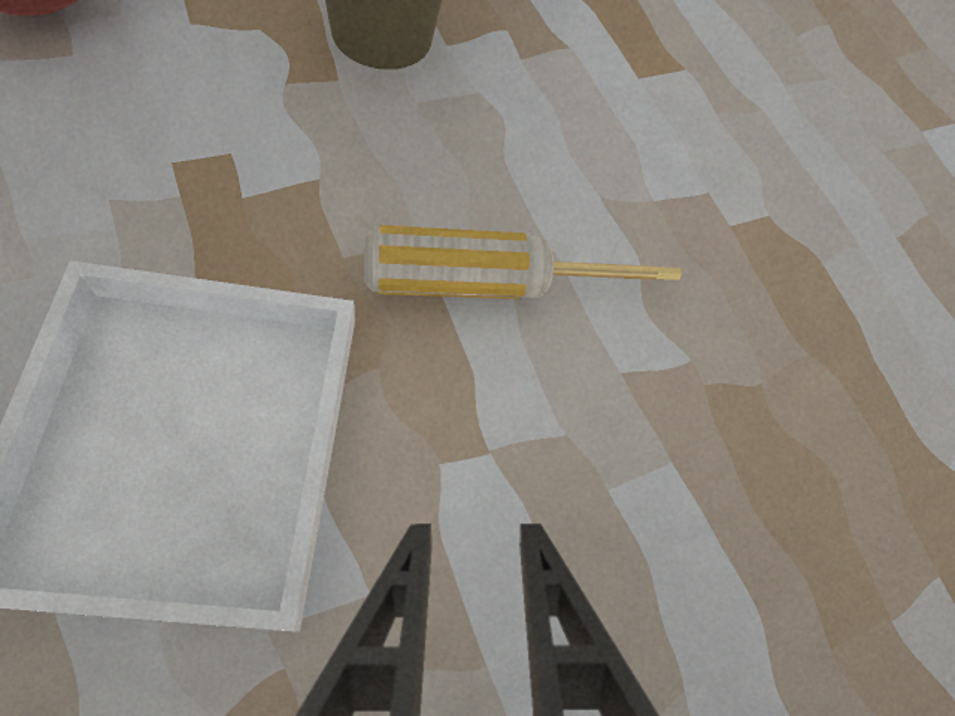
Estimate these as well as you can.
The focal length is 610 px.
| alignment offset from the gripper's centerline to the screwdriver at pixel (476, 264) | Right 0.1cm / up 2.8cm |
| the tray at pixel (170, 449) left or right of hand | Left |
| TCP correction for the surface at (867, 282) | Right 17.2cm / up 0.2cm |
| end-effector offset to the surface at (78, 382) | Left 12.4cm / up 0.2cm / forward 6.5cm |
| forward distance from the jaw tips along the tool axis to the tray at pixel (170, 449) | 5.2cm |
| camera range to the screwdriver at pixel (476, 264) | 21.2cm |
